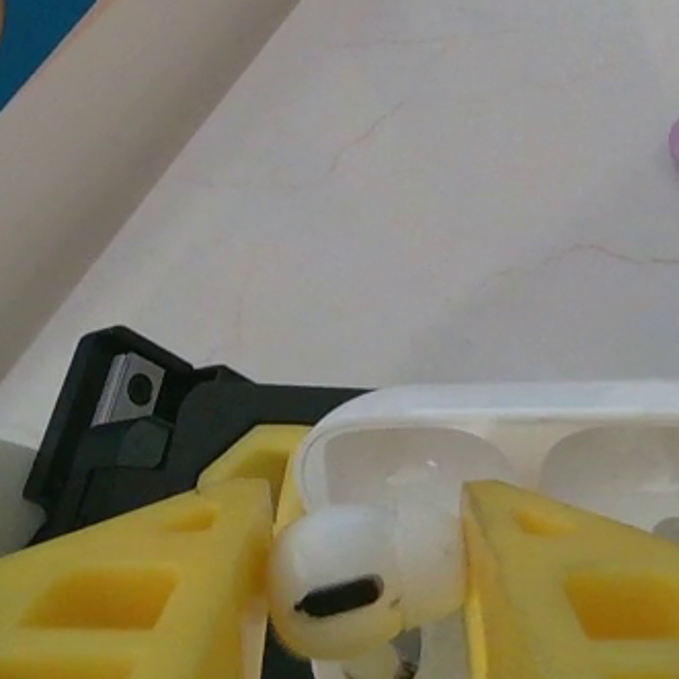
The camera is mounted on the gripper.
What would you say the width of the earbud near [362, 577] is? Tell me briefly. I'd say 0.015 m.
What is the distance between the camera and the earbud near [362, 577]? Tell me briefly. It's roughly 0.081 m from the lens.
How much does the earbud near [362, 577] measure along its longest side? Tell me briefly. Roughly 0.021 m.
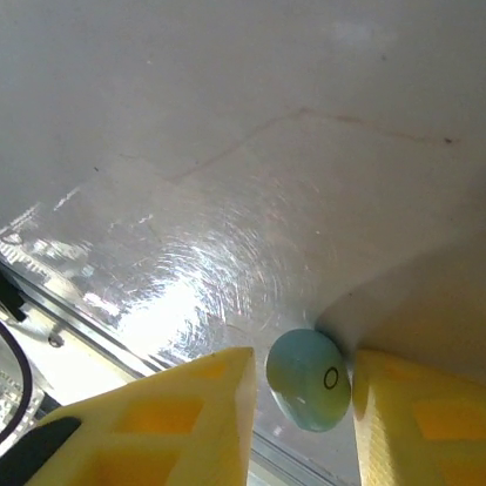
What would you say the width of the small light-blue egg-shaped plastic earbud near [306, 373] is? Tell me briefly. I'd say 0.015 m.
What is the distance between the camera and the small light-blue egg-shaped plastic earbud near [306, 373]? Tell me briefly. It's roughly 0.086 m from the lens.
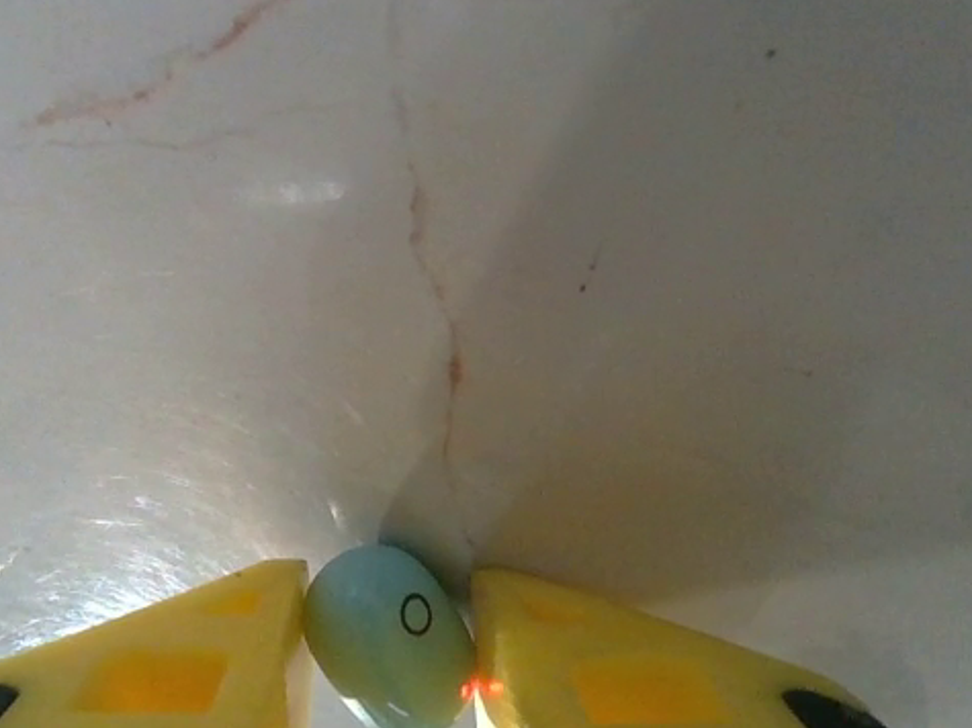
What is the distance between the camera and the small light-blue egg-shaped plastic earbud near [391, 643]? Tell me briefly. It's roughly 0.083 m from the lens.
